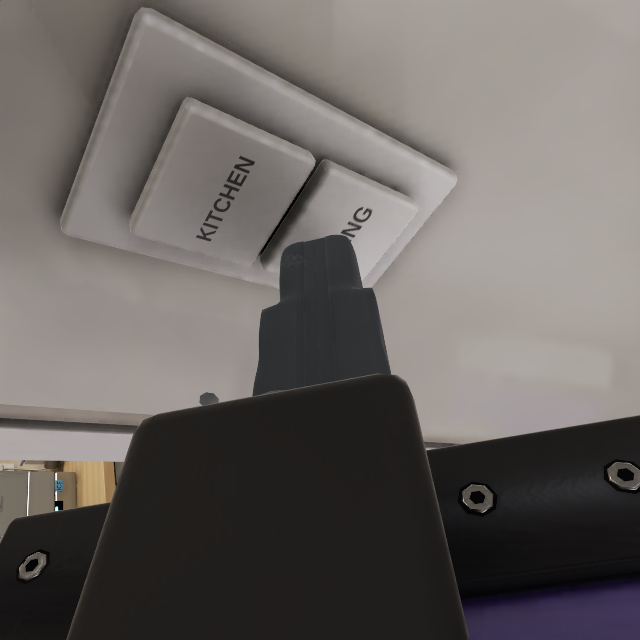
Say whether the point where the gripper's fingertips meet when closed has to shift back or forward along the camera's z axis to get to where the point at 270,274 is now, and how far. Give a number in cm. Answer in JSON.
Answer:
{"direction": "forward", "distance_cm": 3.9}

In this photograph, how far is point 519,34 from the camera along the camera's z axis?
16.8 cm

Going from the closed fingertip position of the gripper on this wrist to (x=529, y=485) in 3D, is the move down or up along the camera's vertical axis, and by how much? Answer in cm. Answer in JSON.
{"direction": "down", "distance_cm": 3.3}

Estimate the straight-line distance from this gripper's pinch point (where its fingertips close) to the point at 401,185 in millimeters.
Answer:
53

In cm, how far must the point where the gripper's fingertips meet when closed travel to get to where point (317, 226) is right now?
2.6

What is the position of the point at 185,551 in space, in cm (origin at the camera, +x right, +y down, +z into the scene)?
(-1.1, 2.0, 4.5)

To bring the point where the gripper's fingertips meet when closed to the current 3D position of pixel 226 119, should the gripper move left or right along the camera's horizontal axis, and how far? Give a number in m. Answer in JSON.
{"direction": "left", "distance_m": 0.026}

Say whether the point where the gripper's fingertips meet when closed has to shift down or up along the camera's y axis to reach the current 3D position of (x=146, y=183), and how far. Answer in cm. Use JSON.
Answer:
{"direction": "up", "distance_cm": 2.6}

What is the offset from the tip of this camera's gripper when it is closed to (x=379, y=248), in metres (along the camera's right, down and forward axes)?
(0.020, -0.014, 0.035)

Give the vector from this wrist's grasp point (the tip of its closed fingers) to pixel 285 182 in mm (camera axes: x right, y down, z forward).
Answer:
(-12, -29, 1)

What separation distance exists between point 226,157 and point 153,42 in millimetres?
32

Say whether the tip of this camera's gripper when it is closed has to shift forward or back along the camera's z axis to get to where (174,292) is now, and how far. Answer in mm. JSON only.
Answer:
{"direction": "forward", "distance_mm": 42}

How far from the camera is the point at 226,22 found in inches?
5.44

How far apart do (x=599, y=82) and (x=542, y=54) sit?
32mm

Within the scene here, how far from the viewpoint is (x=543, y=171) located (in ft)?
0.708

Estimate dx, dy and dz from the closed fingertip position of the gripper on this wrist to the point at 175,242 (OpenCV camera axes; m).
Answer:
(-0.046, -0.011, 0.004)

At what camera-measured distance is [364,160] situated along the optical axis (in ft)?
0.569

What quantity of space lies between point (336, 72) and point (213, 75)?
1.54 inches

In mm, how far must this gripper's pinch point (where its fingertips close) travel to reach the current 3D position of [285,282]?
26

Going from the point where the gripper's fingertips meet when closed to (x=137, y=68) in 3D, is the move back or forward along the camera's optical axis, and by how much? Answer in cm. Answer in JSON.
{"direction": "back", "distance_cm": 2.6}
